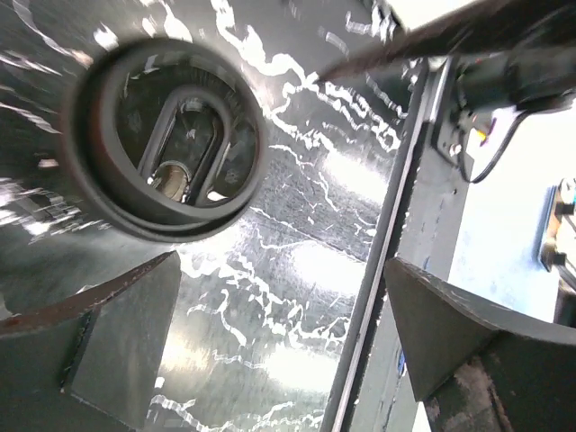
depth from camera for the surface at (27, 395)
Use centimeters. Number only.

6.2

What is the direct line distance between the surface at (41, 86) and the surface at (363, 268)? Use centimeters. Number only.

30.5

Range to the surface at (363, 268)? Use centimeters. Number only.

36.8

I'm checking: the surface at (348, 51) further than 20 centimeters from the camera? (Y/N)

Y.

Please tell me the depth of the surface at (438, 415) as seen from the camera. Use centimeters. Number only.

9.9

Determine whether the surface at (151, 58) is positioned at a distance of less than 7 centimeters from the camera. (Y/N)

N.

